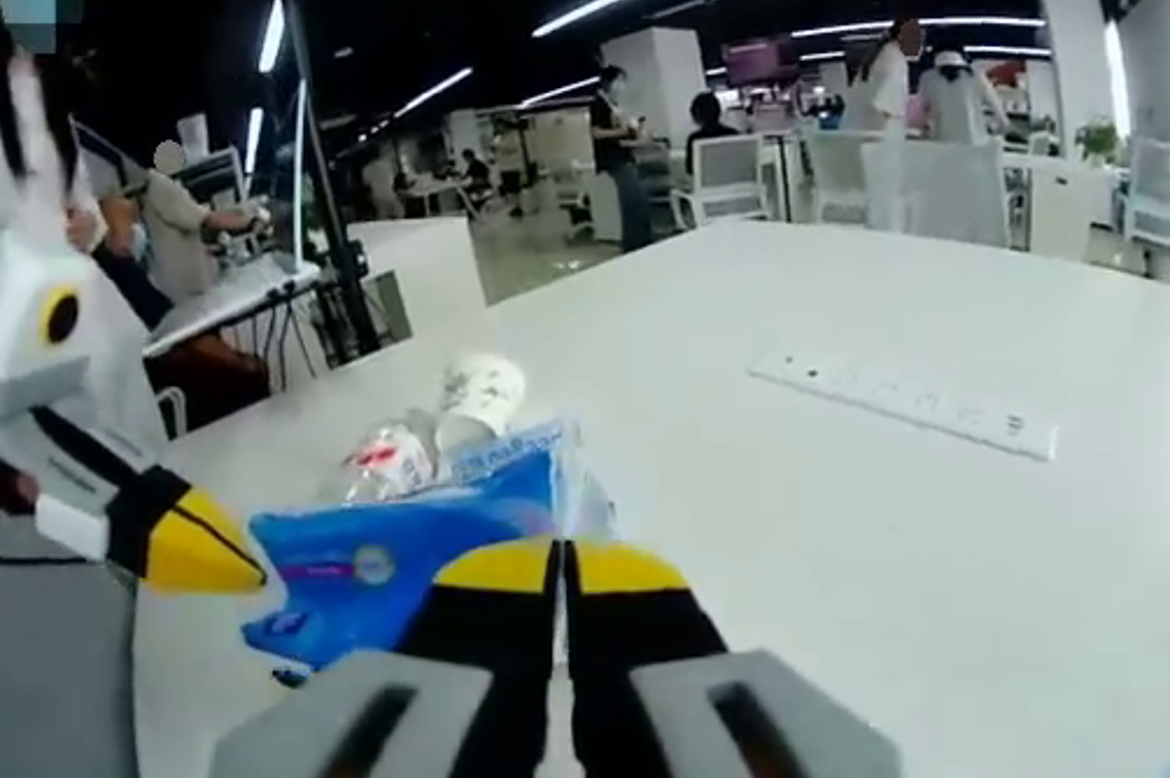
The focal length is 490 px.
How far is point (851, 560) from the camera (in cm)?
21.4
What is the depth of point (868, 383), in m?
0.365
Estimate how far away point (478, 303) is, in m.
2.255
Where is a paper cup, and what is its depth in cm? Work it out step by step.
Pixel: (478, 404)
Edges: (444, 399), (513, 412)
Apparent span = √((513 - 444)² + (412 - 399)²) = 70 px
Actual span ≈ 5.5 cm
Distance = focal length · actual span / apparent span = 490 · 5.5 / 70 = 38.5 cm
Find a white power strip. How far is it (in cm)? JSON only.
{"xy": [826, 376], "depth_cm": 39.6}
